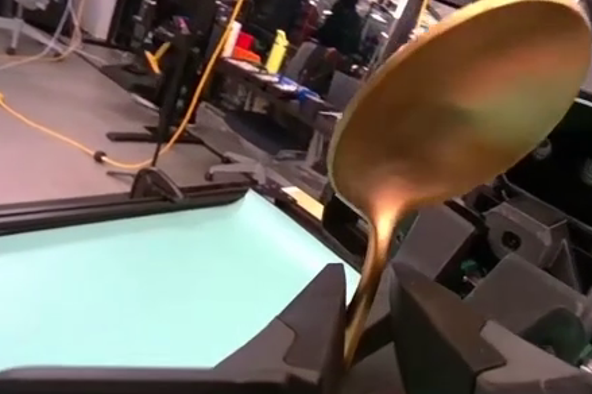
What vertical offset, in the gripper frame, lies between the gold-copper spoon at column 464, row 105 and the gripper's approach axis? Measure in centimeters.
In the tool frame, the gold-copper spoon at column 464, row 105's up/down displacement from the approach line is 4.2 cm up.
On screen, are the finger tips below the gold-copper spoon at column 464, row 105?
Yes.
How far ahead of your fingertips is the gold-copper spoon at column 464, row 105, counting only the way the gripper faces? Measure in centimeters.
The axial distance from the jaws to the gold-copper spoon at column 464, row 105 is 1.0 cm.
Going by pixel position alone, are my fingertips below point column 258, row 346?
No.
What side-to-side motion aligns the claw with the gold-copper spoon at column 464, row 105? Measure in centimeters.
The sideways correction needed to align the end effector with the gold-copper spoon at column 464, row 105 is 2.3 cm to the right.
